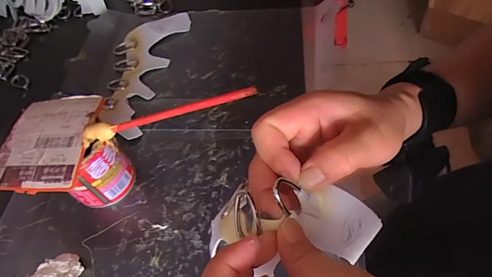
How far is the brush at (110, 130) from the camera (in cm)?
26.4
